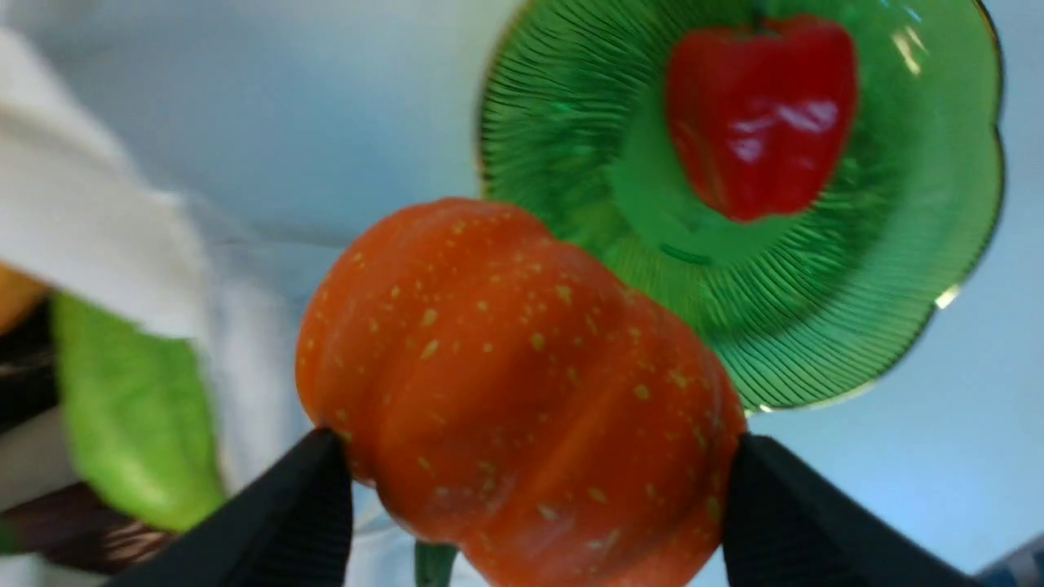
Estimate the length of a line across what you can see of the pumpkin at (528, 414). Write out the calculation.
Real span ≈ 7.4 cm
Opposite edges: (329, 273), (716, 547)
Span in pixels = √((716 - 329)² + (547 - 273)²) = 474 px
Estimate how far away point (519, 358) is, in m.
0.099
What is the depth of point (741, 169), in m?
0.307
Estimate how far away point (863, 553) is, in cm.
8.1
